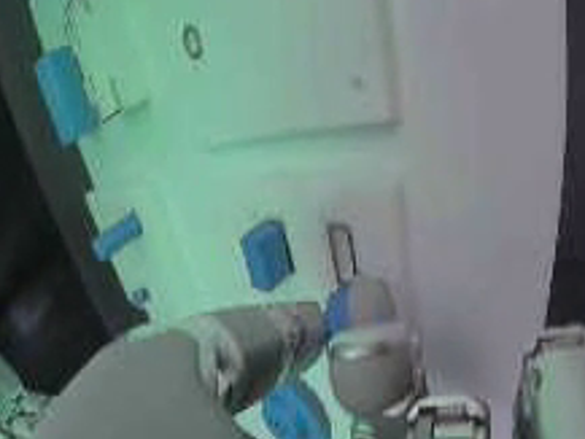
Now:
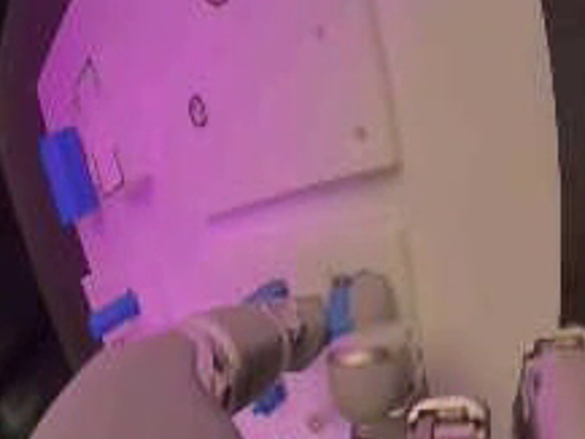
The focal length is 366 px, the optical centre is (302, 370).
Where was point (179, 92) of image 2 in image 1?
[173, 20]
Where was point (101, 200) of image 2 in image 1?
[100, 122]
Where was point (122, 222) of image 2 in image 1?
[123, 143]
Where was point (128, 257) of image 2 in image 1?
[130, 177]
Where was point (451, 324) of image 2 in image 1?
[445, 281]
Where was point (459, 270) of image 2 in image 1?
[455, 231]
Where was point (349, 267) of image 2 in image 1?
[345, 217]
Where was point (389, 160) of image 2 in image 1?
[387, 114]
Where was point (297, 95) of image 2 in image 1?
[294, 35]
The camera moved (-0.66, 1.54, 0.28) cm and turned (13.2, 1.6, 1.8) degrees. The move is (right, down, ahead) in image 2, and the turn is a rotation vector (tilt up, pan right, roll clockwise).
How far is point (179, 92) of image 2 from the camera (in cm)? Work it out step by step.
Match in image 1: (173, 20)
Lens distortion: too large to triangulate
Depth by eye ≈ 15.2 cm
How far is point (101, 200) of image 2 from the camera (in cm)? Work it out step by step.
Match in image 1: (100, 122)
Lens distortion: too large to triangulate
Depth by eye ≈ 25.8 cm
